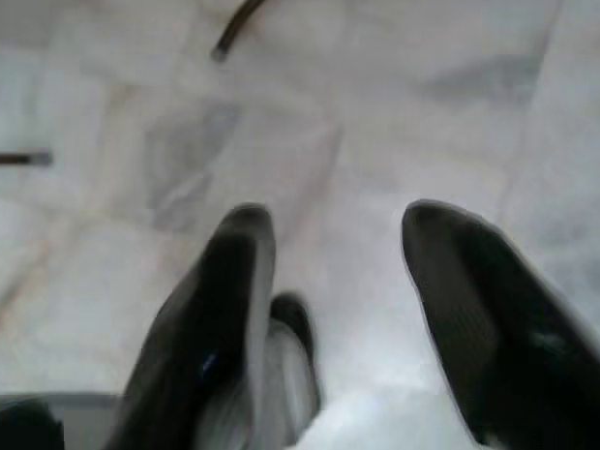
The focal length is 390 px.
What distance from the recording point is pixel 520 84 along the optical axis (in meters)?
0.637

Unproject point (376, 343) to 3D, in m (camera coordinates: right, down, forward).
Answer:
(0.122, 0.188, 0.627)

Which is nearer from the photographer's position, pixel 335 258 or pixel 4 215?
pixel 335 258

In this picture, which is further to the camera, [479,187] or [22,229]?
[22,229]

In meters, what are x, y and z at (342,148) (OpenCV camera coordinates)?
(0.071, -0.129, 0.664)

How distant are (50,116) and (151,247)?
1.278ft

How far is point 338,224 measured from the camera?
65.3 centimetres

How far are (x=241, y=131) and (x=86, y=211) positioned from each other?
1.100 ft

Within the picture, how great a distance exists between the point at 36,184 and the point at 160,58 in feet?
1.166

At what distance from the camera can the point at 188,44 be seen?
30.29 inches

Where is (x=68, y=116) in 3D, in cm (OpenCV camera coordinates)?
(-47.9, -22.4, 80.3)

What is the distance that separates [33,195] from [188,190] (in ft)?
1.144

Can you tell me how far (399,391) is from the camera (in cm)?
61.8

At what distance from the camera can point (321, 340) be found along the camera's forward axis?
0.638 metres

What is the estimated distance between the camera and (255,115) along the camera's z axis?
2.262ft

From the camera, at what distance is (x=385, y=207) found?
646mm

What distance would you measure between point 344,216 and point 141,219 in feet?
1.178

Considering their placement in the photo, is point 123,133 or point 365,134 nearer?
point 365,134

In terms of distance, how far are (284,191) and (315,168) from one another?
6.6 cm

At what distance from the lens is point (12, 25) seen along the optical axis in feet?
2.760

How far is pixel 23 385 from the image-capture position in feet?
2.299
